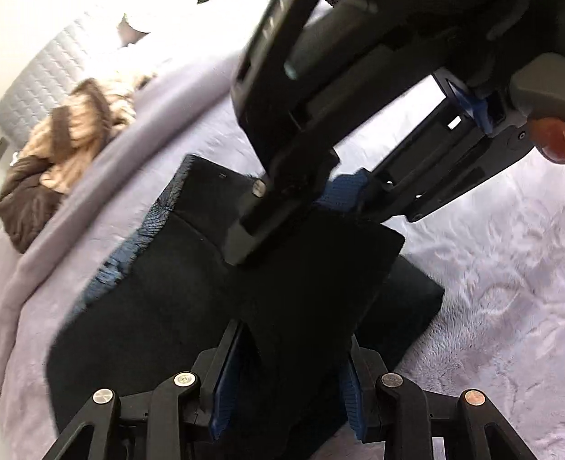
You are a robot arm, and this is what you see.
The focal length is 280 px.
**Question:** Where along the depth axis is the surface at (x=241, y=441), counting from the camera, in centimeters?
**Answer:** The surface at (x=241, y=441) sits about 10.1 cm away.

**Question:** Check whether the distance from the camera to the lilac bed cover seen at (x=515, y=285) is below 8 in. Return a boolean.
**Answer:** True

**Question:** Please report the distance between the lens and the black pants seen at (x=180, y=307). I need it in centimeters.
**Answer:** The camera is 13.2 cm from the black pants seen at (x=180, y=307).

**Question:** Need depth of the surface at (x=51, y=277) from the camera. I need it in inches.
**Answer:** 13.0 in, roughly.

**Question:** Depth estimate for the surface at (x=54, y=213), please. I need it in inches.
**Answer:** 14.8 in or so.

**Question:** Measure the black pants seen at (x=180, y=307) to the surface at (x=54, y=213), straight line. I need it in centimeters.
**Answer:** Close to 43.5 cm.

